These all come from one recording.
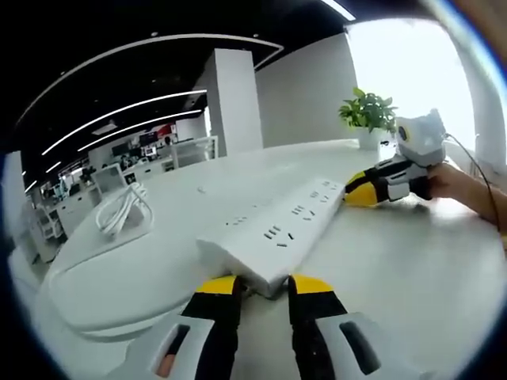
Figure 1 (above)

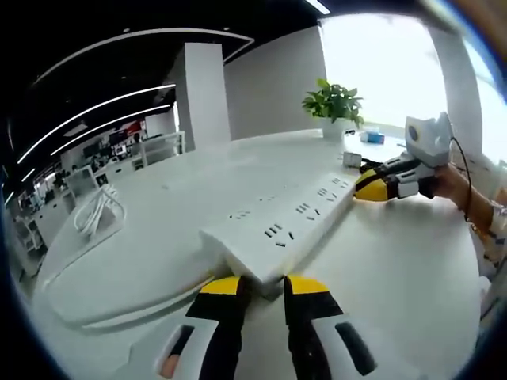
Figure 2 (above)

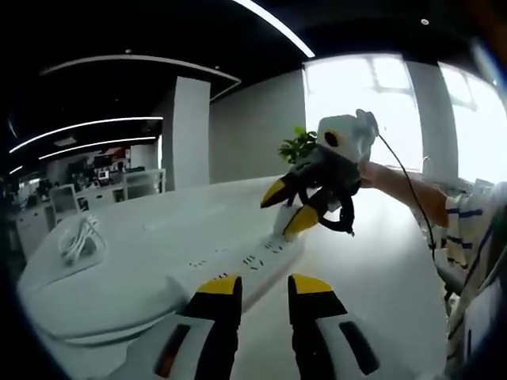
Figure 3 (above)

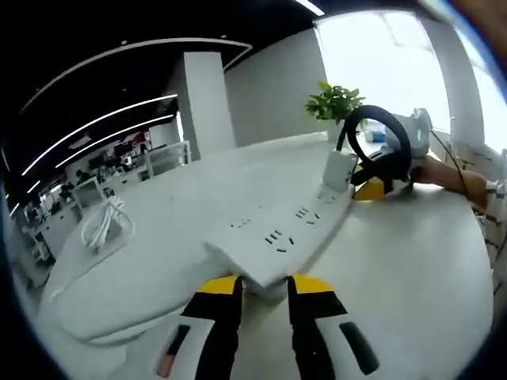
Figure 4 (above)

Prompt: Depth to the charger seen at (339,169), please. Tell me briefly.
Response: The camera is 19.3 cm from the charger seen at (339,169).

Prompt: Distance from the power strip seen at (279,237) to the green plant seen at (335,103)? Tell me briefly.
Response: It comes to 89.4 cm.

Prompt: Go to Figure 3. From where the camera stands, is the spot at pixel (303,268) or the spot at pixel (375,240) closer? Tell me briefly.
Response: Should be the spot at pixel (303,268).

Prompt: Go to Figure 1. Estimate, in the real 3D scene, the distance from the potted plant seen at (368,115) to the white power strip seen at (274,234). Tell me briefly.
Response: The distance is about 88.6 cm.

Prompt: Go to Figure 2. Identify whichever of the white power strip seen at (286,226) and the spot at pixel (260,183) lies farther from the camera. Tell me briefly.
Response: The spot at pixel (260,183) is deeper.

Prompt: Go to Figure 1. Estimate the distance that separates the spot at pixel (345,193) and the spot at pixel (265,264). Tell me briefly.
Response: Around 17.9 cm.

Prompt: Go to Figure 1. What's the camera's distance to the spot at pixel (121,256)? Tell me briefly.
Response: The depth is 14.1 cm.

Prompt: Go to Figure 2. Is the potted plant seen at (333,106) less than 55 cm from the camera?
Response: nope

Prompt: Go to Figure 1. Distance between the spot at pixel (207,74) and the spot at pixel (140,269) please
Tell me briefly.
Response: roughly 325.9 cm

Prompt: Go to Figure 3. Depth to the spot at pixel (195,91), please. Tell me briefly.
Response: The spot at pixel (195,91) sits about 237.5 cm away.

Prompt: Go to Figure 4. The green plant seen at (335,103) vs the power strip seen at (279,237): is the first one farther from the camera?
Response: yep

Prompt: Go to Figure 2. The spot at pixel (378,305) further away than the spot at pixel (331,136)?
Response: nope

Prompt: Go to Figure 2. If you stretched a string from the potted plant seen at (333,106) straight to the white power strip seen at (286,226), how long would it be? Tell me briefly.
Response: ~86.7 cm

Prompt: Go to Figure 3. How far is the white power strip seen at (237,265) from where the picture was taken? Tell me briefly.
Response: Maybe 19.2 cm.

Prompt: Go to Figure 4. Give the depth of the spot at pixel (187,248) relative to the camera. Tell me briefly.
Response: Its depth is about 17.9 cm.

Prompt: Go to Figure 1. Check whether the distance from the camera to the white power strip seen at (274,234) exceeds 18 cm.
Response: nope

